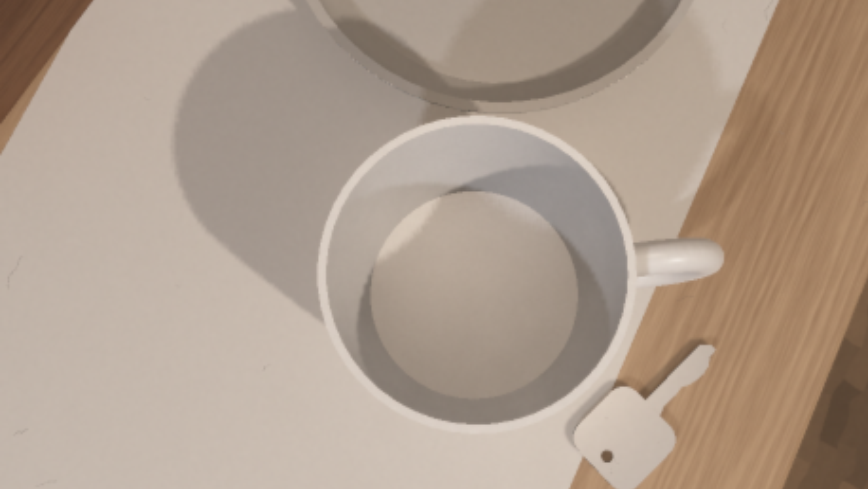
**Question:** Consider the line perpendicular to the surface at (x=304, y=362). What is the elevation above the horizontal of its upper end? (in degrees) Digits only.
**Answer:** 90

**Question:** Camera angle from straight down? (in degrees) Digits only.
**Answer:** 8

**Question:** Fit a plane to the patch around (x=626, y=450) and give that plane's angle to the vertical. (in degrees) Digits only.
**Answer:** 90

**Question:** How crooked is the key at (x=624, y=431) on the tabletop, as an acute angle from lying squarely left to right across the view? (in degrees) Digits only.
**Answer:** 44

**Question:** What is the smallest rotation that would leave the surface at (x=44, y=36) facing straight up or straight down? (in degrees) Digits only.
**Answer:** 90

